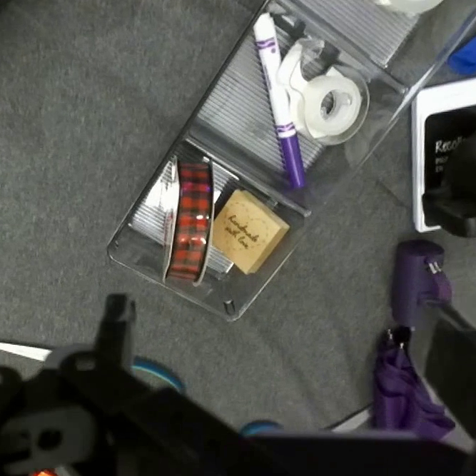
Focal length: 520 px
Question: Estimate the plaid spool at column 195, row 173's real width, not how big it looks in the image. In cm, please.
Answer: 2.3

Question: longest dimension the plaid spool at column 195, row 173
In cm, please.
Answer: 8.4

